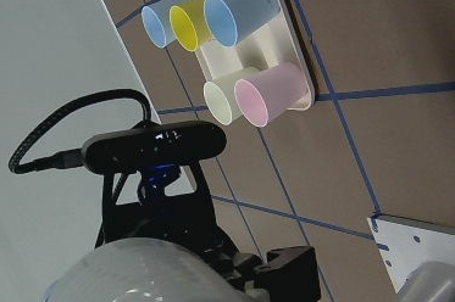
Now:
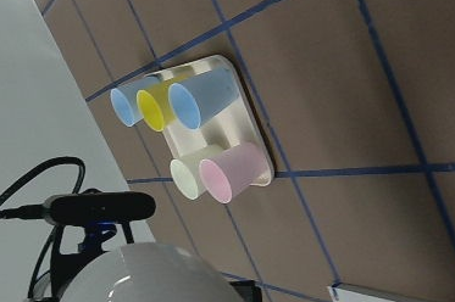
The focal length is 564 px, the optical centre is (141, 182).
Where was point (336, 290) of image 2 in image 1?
[375, 221]
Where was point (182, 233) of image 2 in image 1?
[213, 165]
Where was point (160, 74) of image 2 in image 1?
out of view
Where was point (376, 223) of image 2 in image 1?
[425, 148]
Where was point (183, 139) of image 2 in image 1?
[217, 60]
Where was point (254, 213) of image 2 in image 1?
[291, 141]
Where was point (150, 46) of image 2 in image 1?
out of view
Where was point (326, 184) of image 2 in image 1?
[372, 106]
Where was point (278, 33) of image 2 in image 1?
out of view
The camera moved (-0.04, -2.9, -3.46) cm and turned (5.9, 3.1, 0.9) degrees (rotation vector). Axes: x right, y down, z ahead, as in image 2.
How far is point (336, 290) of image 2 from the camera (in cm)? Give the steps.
Same point in image 1: (375, 221)
Lens distortion: small
Corrected for the turn = (375, 221) rotated by (-5.9, -3.1, -0.9) degrees = (344, 275)
Shift in y = 275 − 290 = -15 px
Pixels from centre = 275 − 182 = 93 px
Depth = (focal length × move down − pixels from centre × move ahead) / shift = (564 × (-2.9) − 93 × (-3.46)) / (-15) = (-1635.6 − (-321.78)) / (-15) = -1313.82 / (-15) = 87.6 cm
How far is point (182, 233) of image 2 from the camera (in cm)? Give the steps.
Same point in image 1: (213, 165)
Lens distortion: small
Corrected for the turn = (213, 165) rotated by (-5.9, -3.1, -0.9) degrees = (182, 222)
Shift in y = 222 − 233 = -11 px
Pixels from centre = 222 − 182 = 40 px
Depth = (focal length × move down − pixels from centre × move ahead) / shift = (564 × (-2.9) − 40 × (-3.46)) / (-11) = (-1635.6 − (-138.4)) / (-11) = -1497.2 / (-11) = 136.1 cm
